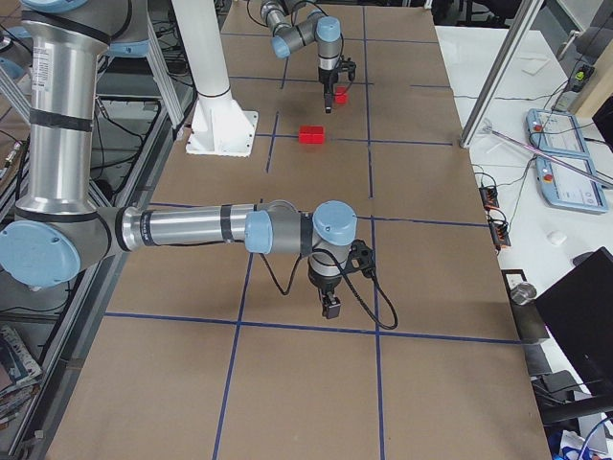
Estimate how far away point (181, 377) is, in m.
0.941
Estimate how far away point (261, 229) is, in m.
0.603
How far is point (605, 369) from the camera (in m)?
0.825
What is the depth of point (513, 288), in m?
1.101
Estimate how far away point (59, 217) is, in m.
0.567
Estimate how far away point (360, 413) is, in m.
0.892
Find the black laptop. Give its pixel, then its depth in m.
(578, 310), 0.856 m
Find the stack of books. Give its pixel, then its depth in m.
(20, 377), 1.523 m
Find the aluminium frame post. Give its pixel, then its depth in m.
(526, 15), 1.018 m
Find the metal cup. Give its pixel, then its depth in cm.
(523, 292), 109.3 cm
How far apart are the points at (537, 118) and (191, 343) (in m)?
1.774
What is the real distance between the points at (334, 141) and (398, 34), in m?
0.958
